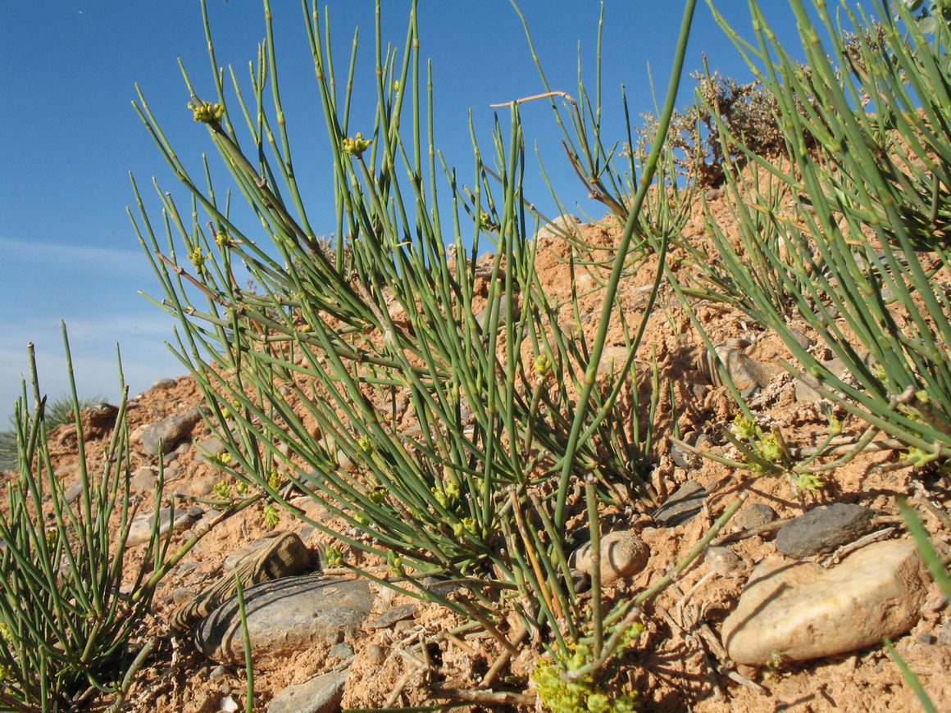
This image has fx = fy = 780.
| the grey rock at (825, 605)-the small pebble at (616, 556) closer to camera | The grey rock |
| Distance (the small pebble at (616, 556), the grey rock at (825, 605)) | 4.2in |
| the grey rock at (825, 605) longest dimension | 3.4in |
